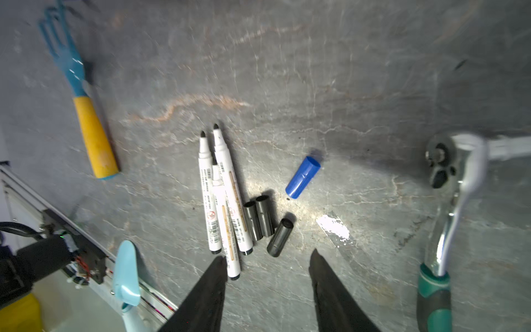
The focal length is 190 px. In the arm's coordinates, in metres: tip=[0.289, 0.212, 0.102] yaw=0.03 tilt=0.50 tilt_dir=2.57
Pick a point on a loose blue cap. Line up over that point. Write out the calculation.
Loose blue cap: at (303, 177)
Spot straight below the gripper: (303, 203)
Error right in the image ≈ 0.003 m
Error up in the image ≈ 0.027 m
Image right, in the arm's axes = (cos(yaw), sin(yaw)) = (cos(0.03), sin(0.03)) = (1.000, 0.030)
Image up, in the arm's axes = (-sin(yaw), cos(yaw)) = (-0.030, 1.000)
Move = error right * image right + error up * image up = 0.003 * (1.000, 0.030) + 0.027 * (-0.030, 1.000) = (0.002, 0.027) m
Target = tip + move = (0.289, 0.212) + (0.002, 0.027) = (0.291, 0.239) m
Distance to move = sqrt(0.002^2 + 0.027^2) = 0.027 m
Lined up already (within 0.02 m)? 0.027 >= 0.02, so no
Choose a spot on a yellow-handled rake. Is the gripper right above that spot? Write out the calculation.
Yellow-handled rake: at (92, 129)
Spot straight below the gripper: (303, 203)
Error right in the image ≈ -0.272 m
Error up in the image ≈ 0.058 m
Image right, in the arm's axes = (cos(yaw), sin(yaw)) = (cos(0.03), sin(0.03)) = (1.000, 0.030)
Image up, in the arm's axes = (-sin(yaw), cos(yaw)) = (-0.030, 1.000)
Move = error right * image right + error up * image up = -0.272 * (1.000, 0.030) + 0.058 * (-0.030, 1.000) = (-0.274, 0.050) m
Target = tip + move = (0.289, 0.212) + (-0.274, 0.050) = (0.015, 0.262) m
Distance to move = sqrt((-0.274)^2 + 0.050^2) = 0.279 m
Lined up (within 0.02 m)? 0.279 >= 0.02, so no
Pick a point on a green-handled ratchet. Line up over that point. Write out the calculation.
Green-handled ratchet: at (448, 201)
Spot straight below the gripper: (303, 203)
Error right in the image ≈ 0.091 m
Error up in the image ≈ 0.023 m
Image right, in the arm's axes = (cos(yaw), sin(yaw)) = (cos(0.03), sin(0.03)) = (1.000, 0.030)
Image up, in the arm's axes = (-sin(yaw), cos(yaw)) = (-0.030, 1.000)
Move = error right * image right + error up * image up = 0.091 * (1.000, 0.030) + 0.023 * (-0.030, 1.000) = (0.090, 0.026) m
Target = tip + move = (0.289, 0.212) + (0.090, 0.026) = (0.379, 0.238) m
Distance to move = sqrt(0.090^2 + 0.026^2) = 0.094 m
Lined up already (within 0.02 m)? 0.094 >= 0.02, so no
